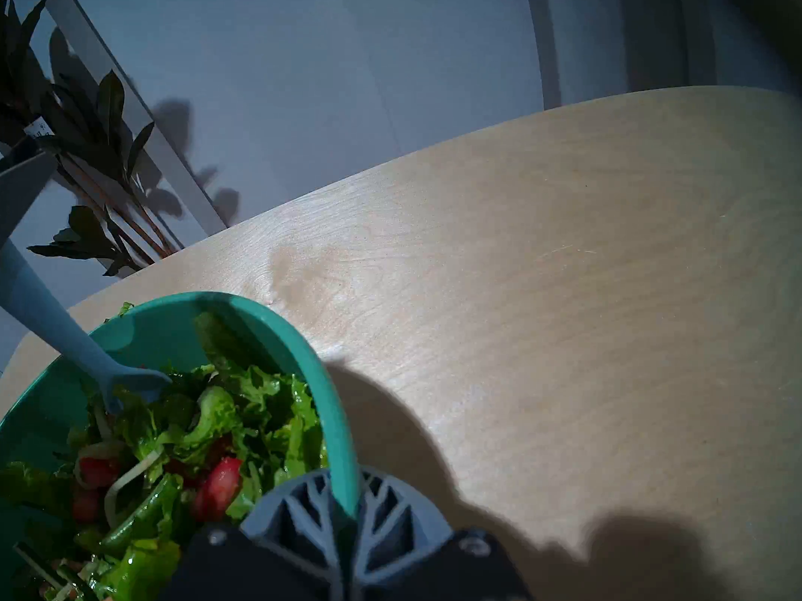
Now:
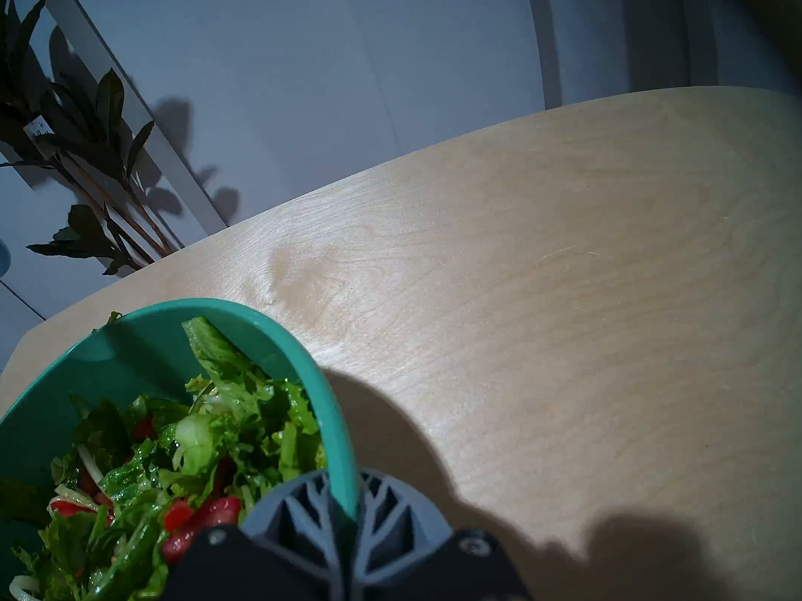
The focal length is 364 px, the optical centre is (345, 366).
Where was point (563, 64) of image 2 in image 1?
[562, 65]
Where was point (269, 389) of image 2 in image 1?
[275, 384]
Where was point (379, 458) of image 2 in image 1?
[381, 455]
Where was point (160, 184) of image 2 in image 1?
[160, 185]
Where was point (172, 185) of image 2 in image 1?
[172, 186]
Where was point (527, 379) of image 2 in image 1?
[525, 377]
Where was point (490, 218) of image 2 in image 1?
[489, 218]
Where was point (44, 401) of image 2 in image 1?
[46, 399]
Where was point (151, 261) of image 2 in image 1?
[151, 261]
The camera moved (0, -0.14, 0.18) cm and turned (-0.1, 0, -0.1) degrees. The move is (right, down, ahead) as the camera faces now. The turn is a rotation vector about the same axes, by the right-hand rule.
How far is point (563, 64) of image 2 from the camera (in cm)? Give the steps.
Same point in image 1: (562, 65)
Lens distortion: too large to triangulate
Depth ≈ 109.8 cm
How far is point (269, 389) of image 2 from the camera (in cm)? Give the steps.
Same point in image 1: (275, 384)
Lens distortion: small
Corrected for the turn = (275, 384) rotated by (0.1, 0, 0.1) degrees = (275, 383)
Shift in x = 275 - 269 = 6 px, too small to triangulate
Depth ≈ 13.1 cm
